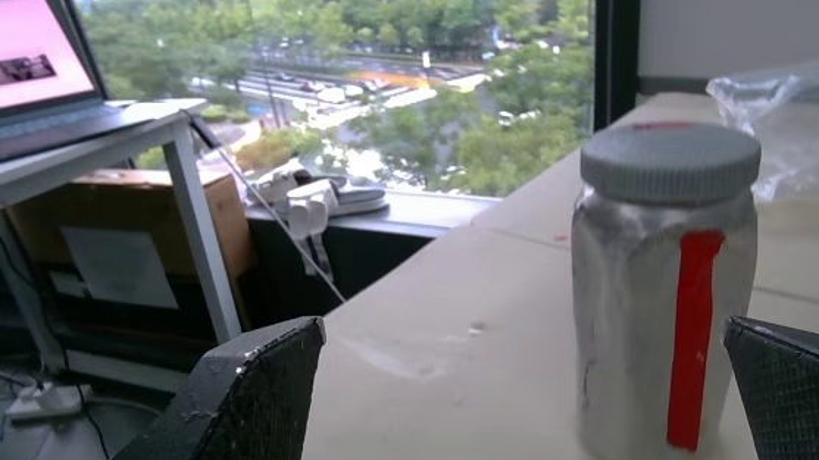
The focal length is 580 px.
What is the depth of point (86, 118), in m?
0.906
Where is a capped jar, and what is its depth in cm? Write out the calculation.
Position in the image: (665, 297)
Endpoints: (572, 294), (749, 300)
Apparent size = √((749 - 572)² + (300 - 294)²) = 177 px
True size ≈ 4.9 cm
Depth = focal length · true size / apparent size = 580 · 4.9 / 177 = 16.1 cm
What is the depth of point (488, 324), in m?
0.262
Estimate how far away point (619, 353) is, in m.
0.169
